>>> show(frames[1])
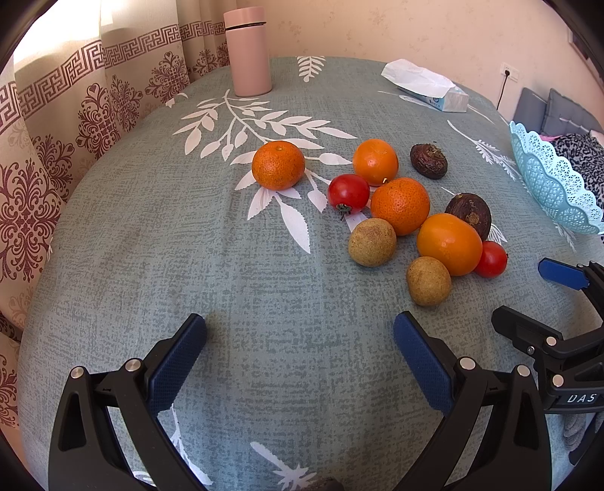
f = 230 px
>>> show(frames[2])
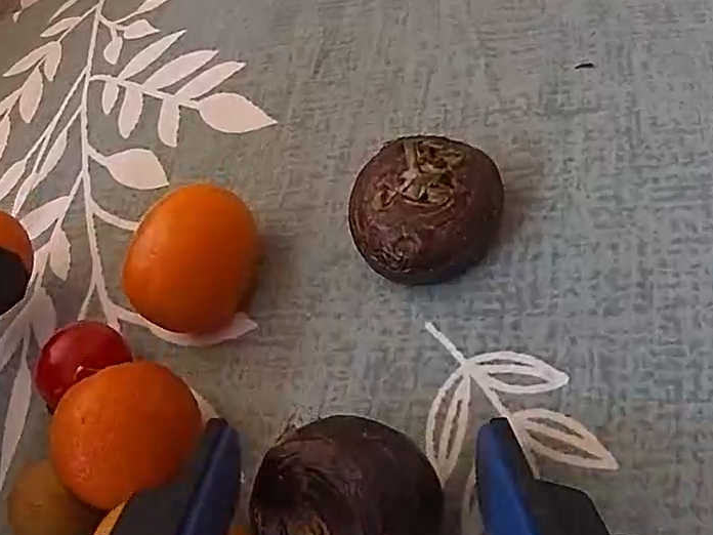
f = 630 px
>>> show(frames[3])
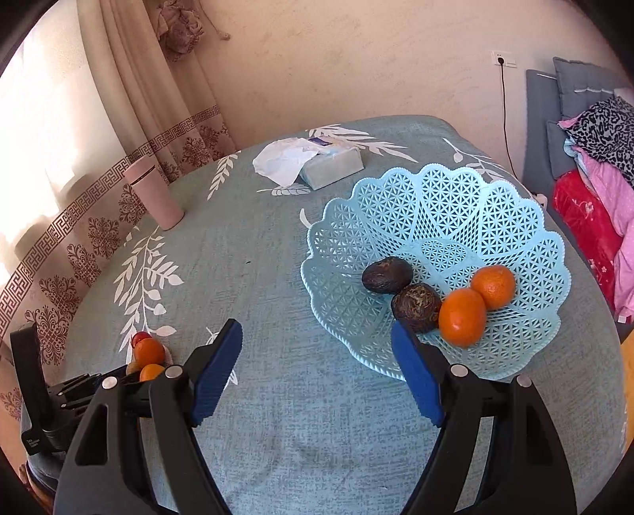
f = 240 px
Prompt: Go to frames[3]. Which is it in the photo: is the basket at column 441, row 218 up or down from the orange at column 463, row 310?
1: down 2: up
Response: 2

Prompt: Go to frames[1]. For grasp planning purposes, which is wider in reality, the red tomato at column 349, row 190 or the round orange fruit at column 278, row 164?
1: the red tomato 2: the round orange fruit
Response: 2

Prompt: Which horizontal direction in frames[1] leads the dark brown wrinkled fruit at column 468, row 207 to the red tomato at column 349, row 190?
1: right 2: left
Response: 2

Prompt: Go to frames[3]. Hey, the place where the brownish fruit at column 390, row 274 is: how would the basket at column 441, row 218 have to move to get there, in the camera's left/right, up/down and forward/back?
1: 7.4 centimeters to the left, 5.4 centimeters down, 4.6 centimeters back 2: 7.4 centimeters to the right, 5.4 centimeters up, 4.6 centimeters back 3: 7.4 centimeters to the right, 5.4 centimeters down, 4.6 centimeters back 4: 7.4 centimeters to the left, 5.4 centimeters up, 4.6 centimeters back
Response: 1

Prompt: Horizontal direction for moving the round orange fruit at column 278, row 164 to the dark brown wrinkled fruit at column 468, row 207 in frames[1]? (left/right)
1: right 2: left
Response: 1

